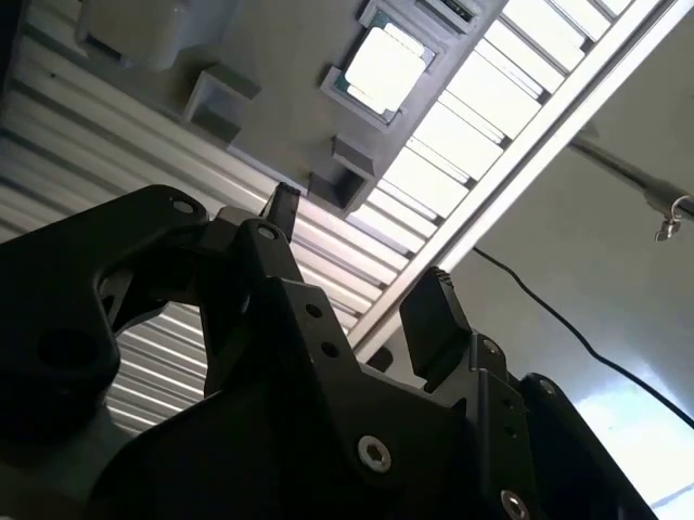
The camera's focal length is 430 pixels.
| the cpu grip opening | 4.2 cm |
